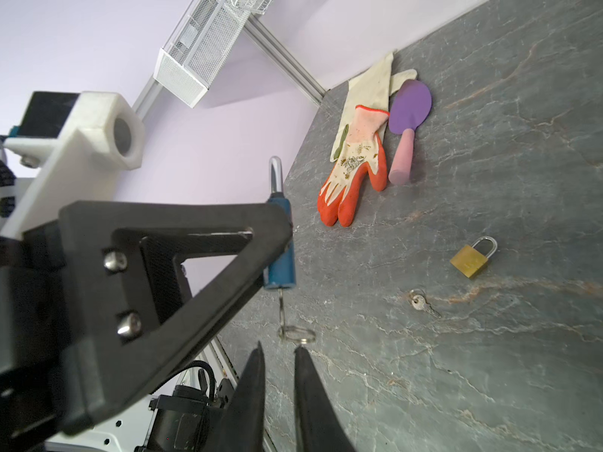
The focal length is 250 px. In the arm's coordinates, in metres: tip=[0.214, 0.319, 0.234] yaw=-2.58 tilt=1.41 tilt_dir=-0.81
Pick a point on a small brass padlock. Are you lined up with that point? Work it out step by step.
Small brass padlock: pixel (469, 261)
Where the gripper would land, going straight down: (275, 362)
Error right in the picture ≈ 0.045 m
Error up in the picture ≈ 0.123 m
Picture right, in the arm's axes = (cos(yaw), sin(yaw)) = (cos(-2.58), sin(-2.58)) = (-0.846, -0.533)
Picture up, in the arm's axes = (-sin(yaw), cos(yaw)) = (0.533, -0.846)
Move = error right * picture right + error up * picture up = 0.045 * (-0.846, -0.533) + 0.123 * (0.533, -0.846) = (0.027, -0.128) m
Target = tip + move = (0.214, 0.319) + (0.027, -0.128) = (0.241, 0.191) m
Distance to move = sqrt(0.027^2 + (-0.128)^2) = 0.131 m
Lined up (within 0.02 m)? 0.131 >= 0.02, so no
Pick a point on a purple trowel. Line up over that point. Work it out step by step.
Purple trowel: pixel (408, 112)
Where the gripper would land, going straight down: (275, 362)
Error right in the picture ≈ 0.096 m
Error up in the picture ≈ 0.386 m
Picture right, in the arm's axes = (cos(yaw), sin(yaw)) = (cos(-2.58), sin(-2.58)) = (-0.846, -0.533)
Picture up, in the arm's axes = (-sin(yaw), cos(yaw)) = (0.533, -0.846)
Move = error right * picture right + error up * picture up = 0.096 * (-0.846, -0.533) + 0.386 * (0.533, -0.846) = (0.125, -0.378) m
Target = tip + move = (0.214, 0.319) + (0.125, -0.378) = (0.339, -0.059) m
Distance to move = sqrt(0.125^2 + (-0.378)^2) = 0.398 m
Already lined up (within 0.02 m)? 0.398 >= 0.02, so no
